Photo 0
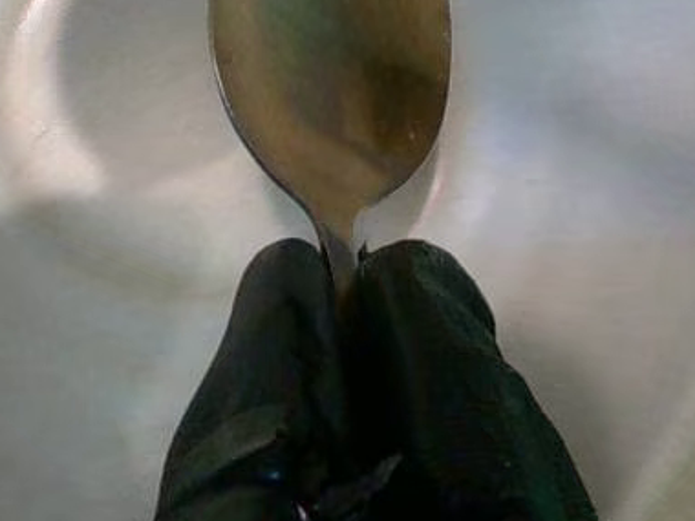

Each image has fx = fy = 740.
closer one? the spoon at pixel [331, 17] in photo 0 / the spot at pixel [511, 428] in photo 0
The spot at pixel [511, 428] in photo 0
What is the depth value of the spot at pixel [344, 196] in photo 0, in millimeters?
115 mm
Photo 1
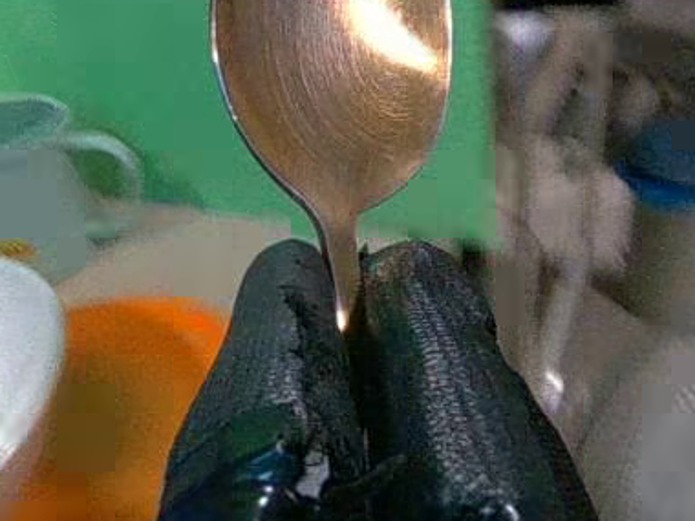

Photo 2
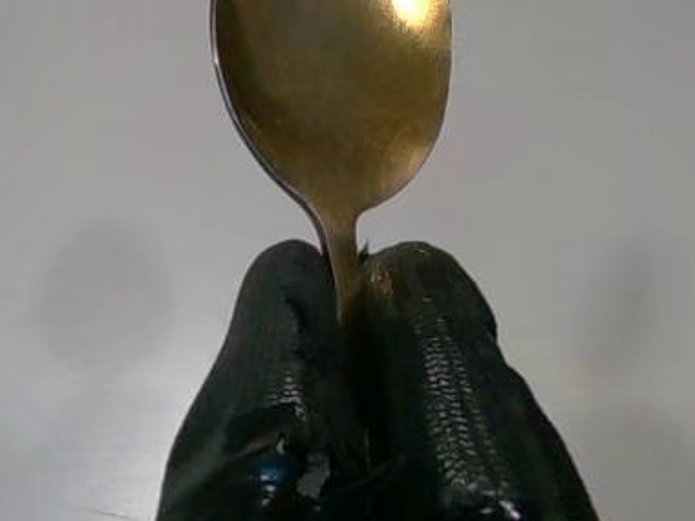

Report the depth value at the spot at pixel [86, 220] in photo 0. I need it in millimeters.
126 mm
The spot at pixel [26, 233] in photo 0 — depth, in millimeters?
121 mm
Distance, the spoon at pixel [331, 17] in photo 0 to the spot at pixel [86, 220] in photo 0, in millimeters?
55 mm
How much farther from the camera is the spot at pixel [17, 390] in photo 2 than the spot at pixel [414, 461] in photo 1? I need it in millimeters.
147 mm
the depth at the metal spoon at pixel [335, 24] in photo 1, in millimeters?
111 mm
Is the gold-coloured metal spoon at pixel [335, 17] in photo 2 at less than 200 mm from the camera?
Yep
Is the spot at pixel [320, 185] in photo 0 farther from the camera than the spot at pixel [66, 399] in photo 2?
Nope
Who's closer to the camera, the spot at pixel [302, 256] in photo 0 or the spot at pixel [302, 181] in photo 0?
The spot at pixel [302, 256] in photo 0
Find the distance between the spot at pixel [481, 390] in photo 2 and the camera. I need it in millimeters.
70 mm
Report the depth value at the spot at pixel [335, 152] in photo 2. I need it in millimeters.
110 mm
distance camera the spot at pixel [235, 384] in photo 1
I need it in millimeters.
67 mm
